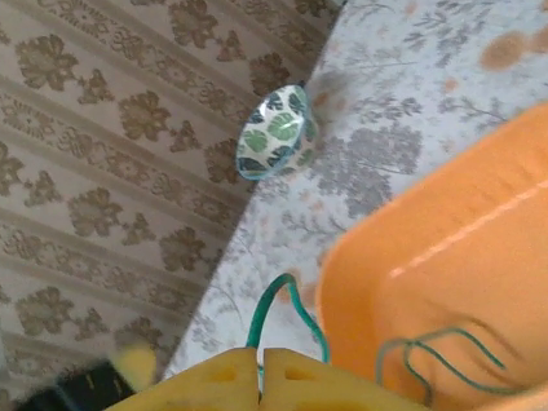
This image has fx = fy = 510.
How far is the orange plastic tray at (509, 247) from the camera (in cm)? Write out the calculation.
Actual span ≈ 16.5 cm
Edges: (489, 136), (489, 384)
Apparent span = 384 − 136 = 248 px
Distance = focal length × actual span / apparent span = 510 × 16.5 / 248 = 33.9 cm
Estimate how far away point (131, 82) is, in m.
0.64
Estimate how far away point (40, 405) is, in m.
0.30
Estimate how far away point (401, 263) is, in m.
0.42
